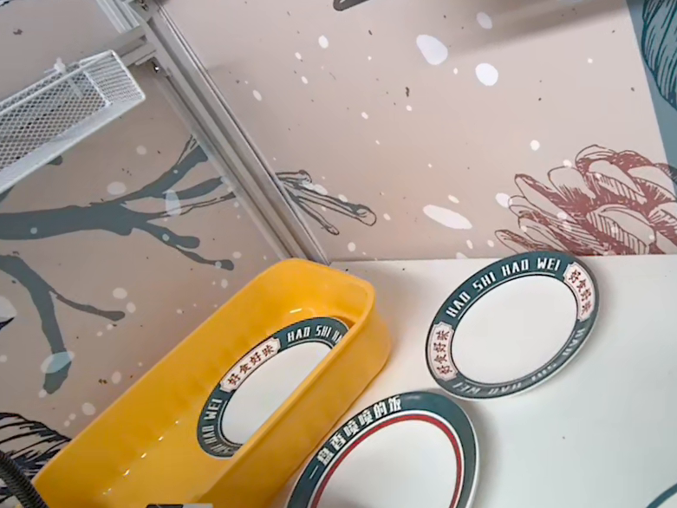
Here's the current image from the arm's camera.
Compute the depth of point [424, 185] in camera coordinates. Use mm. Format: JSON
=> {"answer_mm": 688}
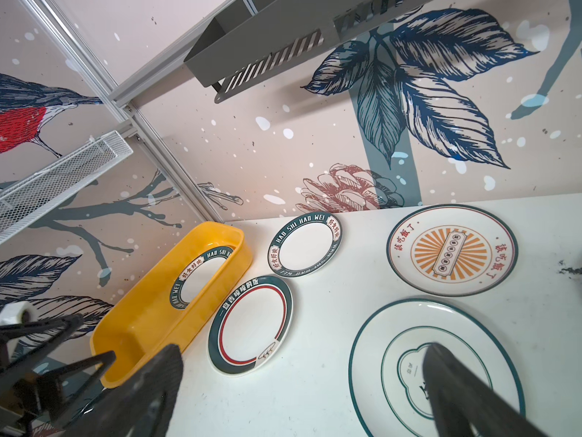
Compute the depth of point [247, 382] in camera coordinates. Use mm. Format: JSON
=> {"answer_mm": 397}
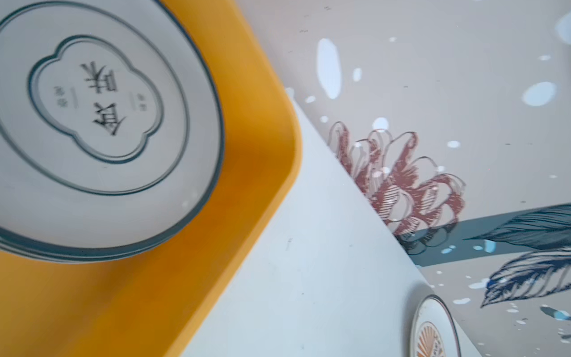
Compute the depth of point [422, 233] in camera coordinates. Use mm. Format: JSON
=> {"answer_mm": 493}
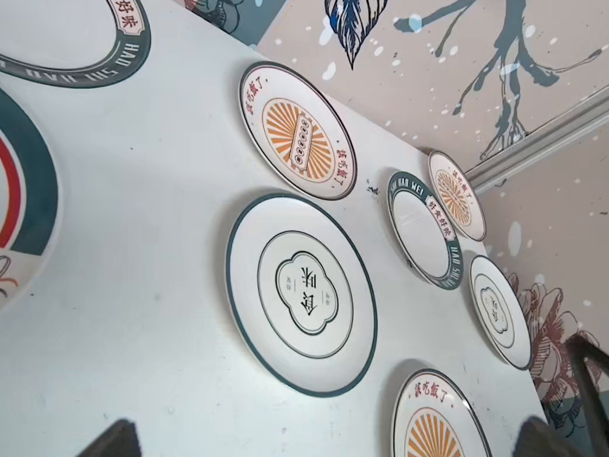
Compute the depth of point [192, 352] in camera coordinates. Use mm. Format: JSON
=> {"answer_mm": 287}
